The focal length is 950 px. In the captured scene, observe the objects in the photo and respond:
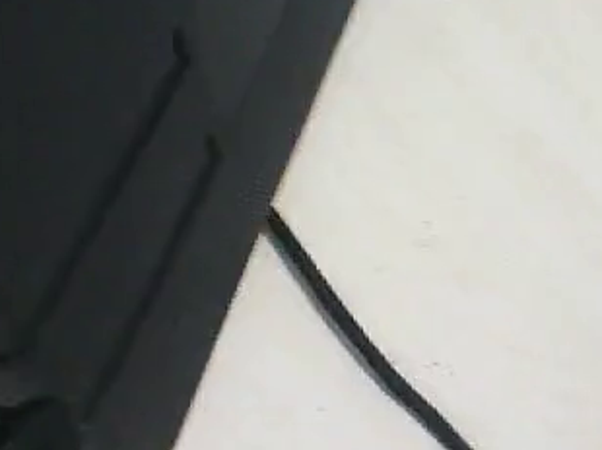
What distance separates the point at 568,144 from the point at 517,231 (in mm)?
65

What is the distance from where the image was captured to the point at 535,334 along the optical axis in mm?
412

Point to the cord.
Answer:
(457, 439)

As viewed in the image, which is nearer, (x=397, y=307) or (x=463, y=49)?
(x=397, y=307)

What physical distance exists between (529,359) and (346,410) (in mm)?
97

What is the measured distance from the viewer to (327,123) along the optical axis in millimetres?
396

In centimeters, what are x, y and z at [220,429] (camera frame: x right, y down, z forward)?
(-2.7, 7.0, 32.7)

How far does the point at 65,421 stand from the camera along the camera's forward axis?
4.45 inches

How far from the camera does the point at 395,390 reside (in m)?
0.36

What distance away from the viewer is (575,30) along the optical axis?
0.50m

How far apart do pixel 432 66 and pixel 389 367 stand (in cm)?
15.0

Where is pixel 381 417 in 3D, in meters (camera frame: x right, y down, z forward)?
(0.030, 0.073, 0.359)

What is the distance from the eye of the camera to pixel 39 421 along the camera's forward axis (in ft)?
0.35

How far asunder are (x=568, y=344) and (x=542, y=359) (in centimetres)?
1.8

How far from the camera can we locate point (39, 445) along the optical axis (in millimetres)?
106

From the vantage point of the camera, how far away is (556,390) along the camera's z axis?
0.41 m

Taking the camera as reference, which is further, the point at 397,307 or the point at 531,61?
the point at 531,61
